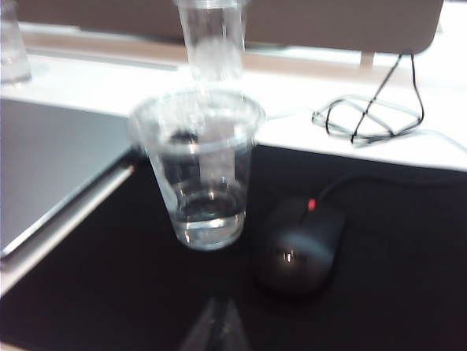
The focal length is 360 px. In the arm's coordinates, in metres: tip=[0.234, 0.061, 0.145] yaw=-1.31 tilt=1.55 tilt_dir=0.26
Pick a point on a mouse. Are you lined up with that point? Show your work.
Mouse: pixel (296, 241)
Going straight down, the gripper lands: below the picture
Error right in the picture ≈ 0.035 m
Error up in the picture ≈ 0.128 m
Picture right, in the arm's axes = (cos(yaw), sin(yaw)) = (cos(-1.31), sin(-1.31)) = (0.258, -0.966)
Picture up, in the arm's axes = (-sin(yaw), cos(yaw)) = (0.966, 0.258)
Move = error right × picture right + error up × picture up = 0.035 × (0.258, -0.966) + 0.128 × (0.966, 0.258) = (0.133, -0.001) m
New position = tip + move = (0.234, 0.061) + (0.133, -0.001) = (0.367, 0.060) m
Distance to move = √(0.133² + (-0.001)²) = 0.133 m
Lined up (within 0.02 m)? 0.133 ≥ 0.02, so no
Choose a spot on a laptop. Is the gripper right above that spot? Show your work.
Laptop: pixel (57, 149)
Going straight down, the gripper lands: below the picture
Error right in the picture ≈ -0.208 m
Error up in the picture ≈ 0.271 m
Picture right, in the arm's axes = (cos(yaw), sin(yaw)) = (cos(-1.31), sin(-1.31)) = (0.258, -0.966)
Picture up, in the arm's axes = (-sin(yaw), cos(yaw)) = (0.966, 0.258)
Move = error right × picture right + error up × picture up = -0.208 × (0.258, -0.966) + 0.271 × (0.966, 0.258) = (0.208, 0.271) m
New position = tip + move = (0.234, 0.061) + (0.208, 0.271) = (0.442, 0.332) m
Distance to move = √(0.208² + 0.271²) = 0.342 m
Lined up (within 0.02 m)? 0.342 ≥ 0.02, so no
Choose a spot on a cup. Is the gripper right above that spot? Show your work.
Cup: pixel (194, 133)
Going straight down, the gripper lands: below the picture
Error right in the picture ≈ -0.038 m
Error up in the picture ≈ 0.161 m
Picture right, in the arm's axes = (cos(yaw), sin(yaw)) = (cos(-1.31), sin(-1.31)) = (0.258, -0.966)
Picture up, in the arm's axes = (-sin(yaw), cos(yaw)) = (0.966, 0.258)
Move = error right × picture right + error up × picture up = -0.038 × (0.258, -0.966) + 0.161 × (0.966, 0.258) = (0.146, 0.078) m
New position = tip + move = (0.234, 0.061) + (0.146, 0.078) = (0.380, 0.139) m
Distance to move = √(0.146² + 0.078²) = 0.166 m
Lined up (within 0.02 m)? 0.166 ≥ 0.02, so no
